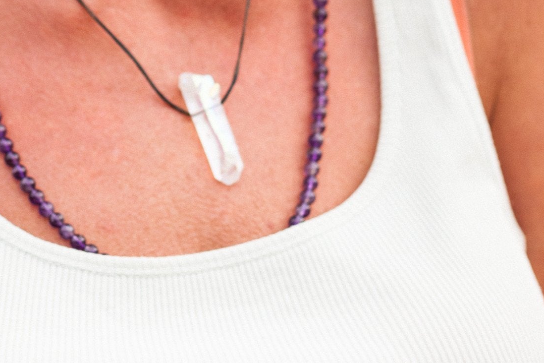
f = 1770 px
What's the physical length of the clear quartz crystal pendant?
About 5.2 cm
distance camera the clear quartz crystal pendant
About 75.6 cm
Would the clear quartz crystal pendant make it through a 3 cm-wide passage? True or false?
True
